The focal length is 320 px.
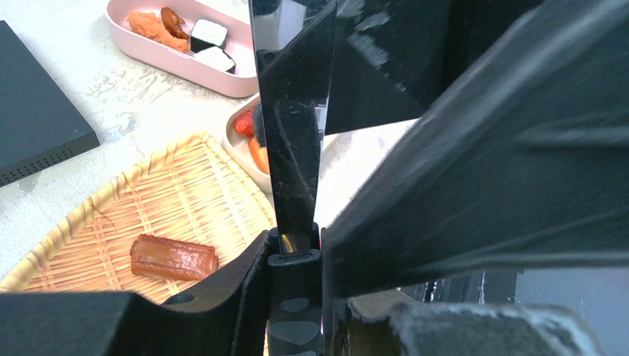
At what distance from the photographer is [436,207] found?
0.156 ft

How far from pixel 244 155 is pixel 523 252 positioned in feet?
1.103

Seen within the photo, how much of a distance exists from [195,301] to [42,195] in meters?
0.309

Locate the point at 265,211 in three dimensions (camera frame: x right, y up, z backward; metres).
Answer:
(-0.050, -0.034, -0.327)

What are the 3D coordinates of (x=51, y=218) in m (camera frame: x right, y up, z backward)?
(-0.232, -0.035, -0.282)

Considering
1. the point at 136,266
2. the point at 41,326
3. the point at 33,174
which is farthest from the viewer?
the point at 33,174

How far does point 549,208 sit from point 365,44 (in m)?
0.082

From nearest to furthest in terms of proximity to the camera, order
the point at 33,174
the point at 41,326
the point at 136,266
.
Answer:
the point at 41,326 → the point at 136,266 → the point at 33,174

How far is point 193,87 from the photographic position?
40.0 centimetres

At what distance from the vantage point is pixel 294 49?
0.241 ft

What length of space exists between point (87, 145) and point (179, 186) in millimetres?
98

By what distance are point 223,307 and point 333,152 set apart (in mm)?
372

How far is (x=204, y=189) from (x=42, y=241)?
0.132 metres

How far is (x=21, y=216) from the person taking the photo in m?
0.276

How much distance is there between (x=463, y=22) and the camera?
0.370ft

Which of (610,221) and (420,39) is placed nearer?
(610,221)

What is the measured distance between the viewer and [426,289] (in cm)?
37.8

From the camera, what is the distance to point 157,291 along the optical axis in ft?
0.903

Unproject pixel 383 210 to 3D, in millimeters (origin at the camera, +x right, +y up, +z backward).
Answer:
(10, -5, -48)

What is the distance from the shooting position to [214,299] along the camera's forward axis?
0.072 m

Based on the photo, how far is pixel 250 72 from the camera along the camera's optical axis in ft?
1.429

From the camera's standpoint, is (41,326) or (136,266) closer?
(41,326)

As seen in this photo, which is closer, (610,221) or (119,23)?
(610,221)
